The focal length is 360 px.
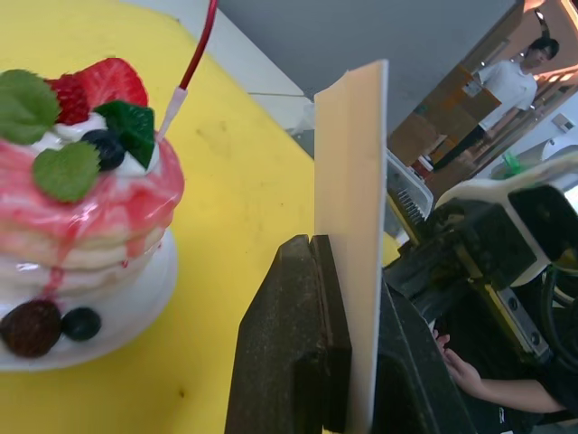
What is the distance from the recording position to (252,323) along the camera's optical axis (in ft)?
0.21

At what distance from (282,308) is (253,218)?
0.712 feet

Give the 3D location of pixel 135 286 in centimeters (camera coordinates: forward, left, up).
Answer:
(17.0, 7.4, -3.2)

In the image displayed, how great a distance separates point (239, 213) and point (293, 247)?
0.19 metres

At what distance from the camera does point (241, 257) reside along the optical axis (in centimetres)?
24.1

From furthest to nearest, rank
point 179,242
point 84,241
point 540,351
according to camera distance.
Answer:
point 179,242, point 540,351, point 84,241

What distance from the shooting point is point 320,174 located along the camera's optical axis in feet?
0.34

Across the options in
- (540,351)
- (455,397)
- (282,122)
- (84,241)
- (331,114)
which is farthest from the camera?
(282,122)

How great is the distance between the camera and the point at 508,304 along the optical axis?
0.563 ft

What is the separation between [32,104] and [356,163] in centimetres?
11.3

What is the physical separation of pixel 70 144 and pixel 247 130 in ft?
0.87

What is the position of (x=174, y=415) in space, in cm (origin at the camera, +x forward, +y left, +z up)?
(15.5, 5.0, -8.6)

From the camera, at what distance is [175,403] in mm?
158

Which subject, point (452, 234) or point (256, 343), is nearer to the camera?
point (256, 343)

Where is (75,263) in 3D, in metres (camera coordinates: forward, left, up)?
(0.128, 0.078, -0.016)

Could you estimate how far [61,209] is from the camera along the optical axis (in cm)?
11.4

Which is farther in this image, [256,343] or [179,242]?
[179,242]

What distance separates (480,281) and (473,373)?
2.732 feet

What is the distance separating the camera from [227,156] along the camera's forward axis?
0.31 meters

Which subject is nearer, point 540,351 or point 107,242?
point 107,242

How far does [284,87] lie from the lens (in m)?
0.62

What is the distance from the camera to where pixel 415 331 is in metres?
0.07
